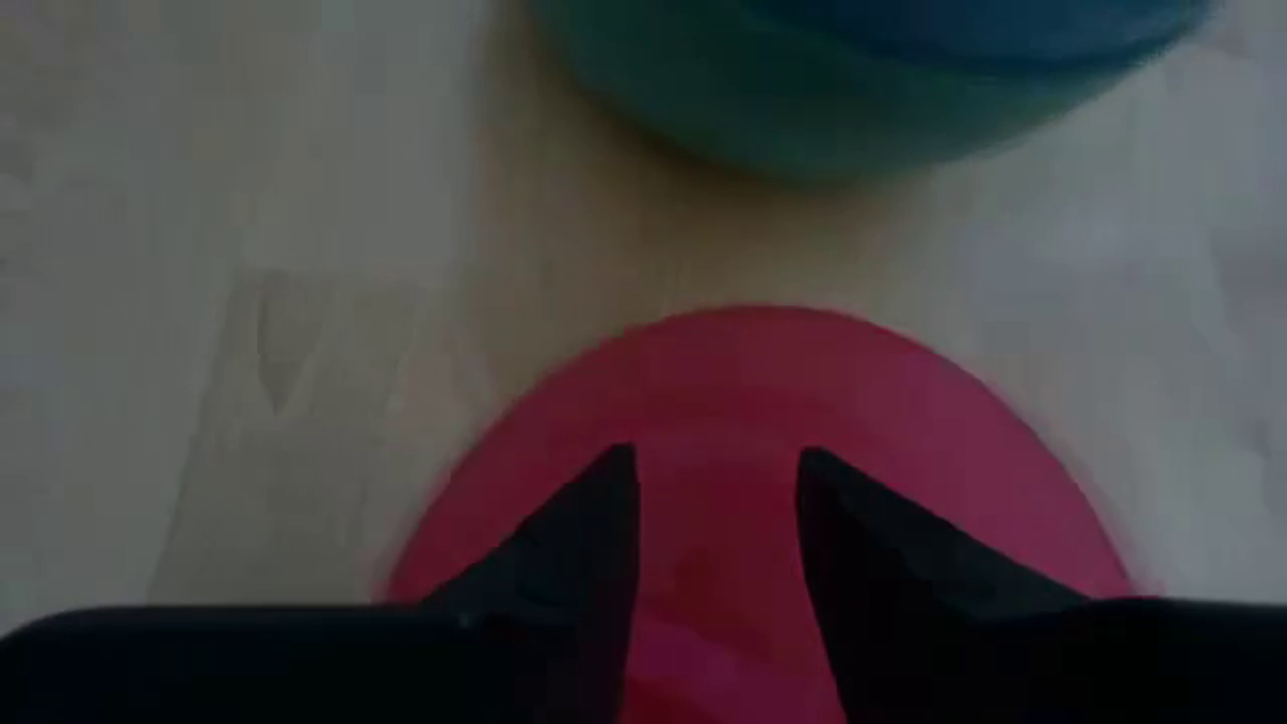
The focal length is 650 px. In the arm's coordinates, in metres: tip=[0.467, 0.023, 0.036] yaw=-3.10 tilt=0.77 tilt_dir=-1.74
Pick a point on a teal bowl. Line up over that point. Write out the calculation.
Teal bowl: at (807, 103)
Spot straight below the gripper: (669, 508)
Offset right in the picture ≈ 0.009 m
Offset up in the picture ≈ 0.056 m
Picture right, in the arm's axes = (cos(yaw), sin(yaw)) = (cos(-3.10), sin(-3.10)) = (-0.999, -0.042)
Picture up, in the arm's axes = (-sin(yaw), cos(yaw)) = (0.042, -0.999)
Move = offset right * picture right + offset up * picture up = 0.009 * (-0.999, -0.042) + 0.056 * (0.042, -0.999) = (-0.007, -0.056) m
New position = tip + move = (0.467, 0.023) + (-0.007, -0.056) = (0.460, -0.033) m
Distance to move = sqrt((-0.007)^2 + (-0.056)^2) = 0.056 m
Lined up to begin with (within 0.02 m)? 0.056 >= 0.02, so no
